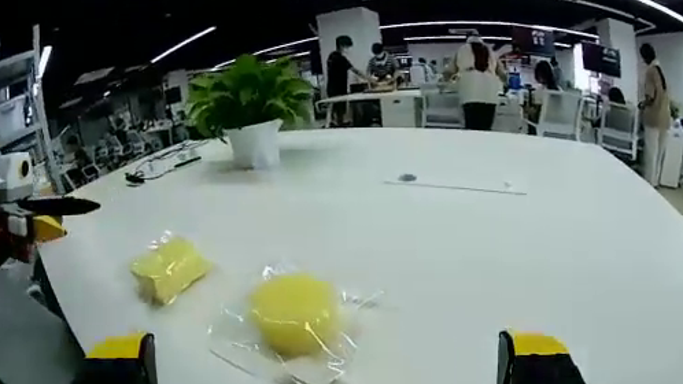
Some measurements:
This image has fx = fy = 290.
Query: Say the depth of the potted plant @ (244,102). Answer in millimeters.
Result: Estimated at 679 millimeters.
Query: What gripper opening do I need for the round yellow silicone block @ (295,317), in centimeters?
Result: Around 7.2 centimeters across.
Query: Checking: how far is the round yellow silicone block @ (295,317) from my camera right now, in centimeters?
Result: Depth: 22.8 centimeters.
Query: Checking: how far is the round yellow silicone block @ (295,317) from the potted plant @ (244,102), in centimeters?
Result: Somewhere around 60.9 centimeters.
